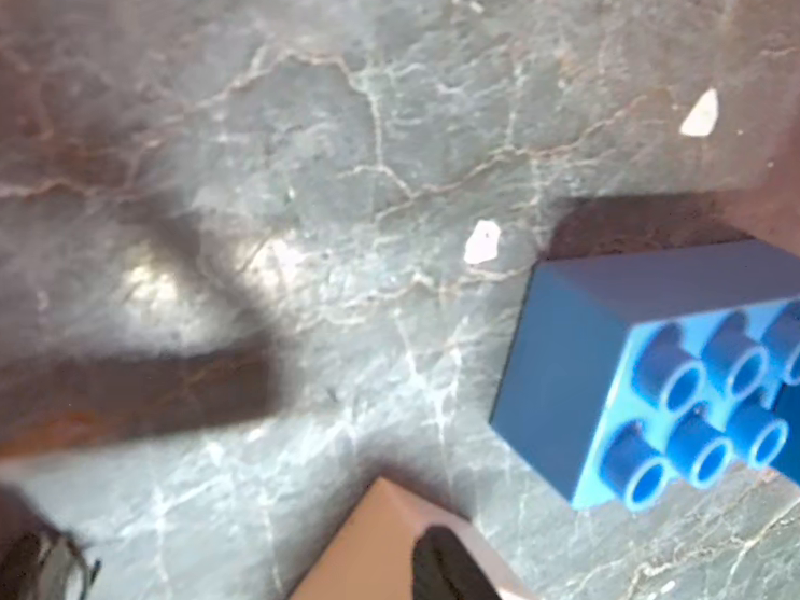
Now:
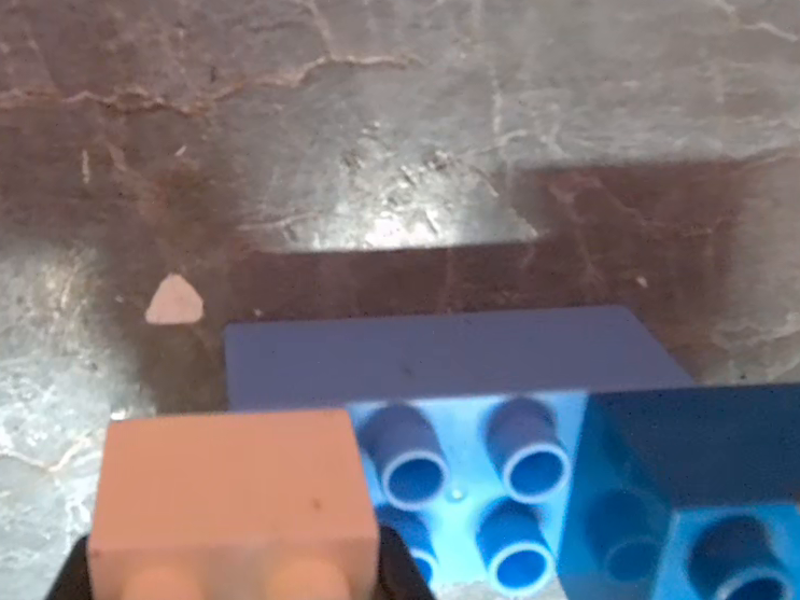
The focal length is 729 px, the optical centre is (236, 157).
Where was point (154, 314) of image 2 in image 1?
[687, 125]
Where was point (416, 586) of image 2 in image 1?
on the gripper
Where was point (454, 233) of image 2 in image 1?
out of view
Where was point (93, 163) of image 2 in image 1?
out of view
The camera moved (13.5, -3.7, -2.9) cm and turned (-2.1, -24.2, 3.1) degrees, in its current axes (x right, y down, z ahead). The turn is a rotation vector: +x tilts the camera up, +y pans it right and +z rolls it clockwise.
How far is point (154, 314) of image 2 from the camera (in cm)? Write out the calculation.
In image 1: (687, 125)
Lens distortion: small, but non-square pixels can throw off triangulation
Estimated depth ≈ 11.2 cm
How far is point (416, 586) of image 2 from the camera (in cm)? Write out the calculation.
In image 1: it moves with the camera, so can't triangulate
Estimated depth ≈ 8.2 cm
